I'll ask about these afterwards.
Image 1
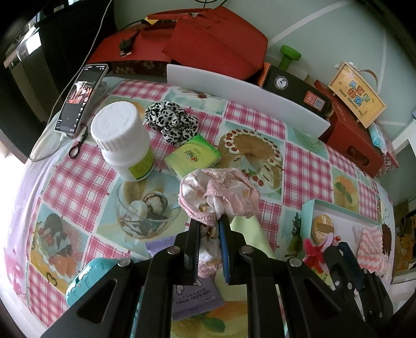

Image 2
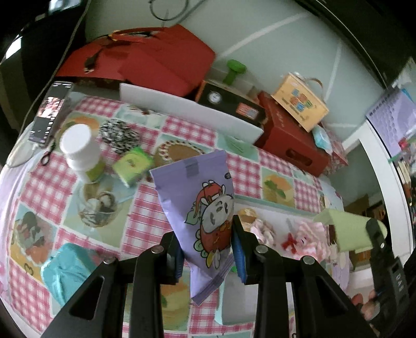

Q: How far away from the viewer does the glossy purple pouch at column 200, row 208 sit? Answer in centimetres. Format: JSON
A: {"value_cm": 8.1}
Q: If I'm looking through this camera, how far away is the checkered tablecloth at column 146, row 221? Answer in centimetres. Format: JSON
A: {"value_cm": 23.5}
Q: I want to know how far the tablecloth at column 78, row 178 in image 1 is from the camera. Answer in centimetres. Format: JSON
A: {"value_cm": 18.4}
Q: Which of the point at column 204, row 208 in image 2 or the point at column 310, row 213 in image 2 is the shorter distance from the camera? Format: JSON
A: {"value": "point at column 204, row 208 in image 2"}
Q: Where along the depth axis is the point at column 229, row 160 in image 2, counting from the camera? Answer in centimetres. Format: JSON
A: {"value_cm": 35.0}
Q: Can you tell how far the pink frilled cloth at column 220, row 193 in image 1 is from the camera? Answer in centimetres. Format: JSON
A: {"value_cm": 11.7}
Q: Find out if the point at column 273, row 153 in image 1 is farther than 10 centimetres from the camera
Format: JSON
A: {"value": true}
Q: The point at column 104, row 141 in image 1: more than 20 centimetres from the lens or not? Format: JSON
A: {"value": false}
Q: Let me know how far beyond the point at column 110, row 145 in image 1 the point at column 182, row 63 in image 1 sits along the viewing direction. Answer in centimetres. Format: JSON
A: {"value_cm": 16.7}
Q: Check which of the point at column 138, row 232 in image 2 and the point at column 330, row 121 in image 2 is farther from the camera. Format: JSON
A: {"value": "point at column 330, row 121 in image 2"}
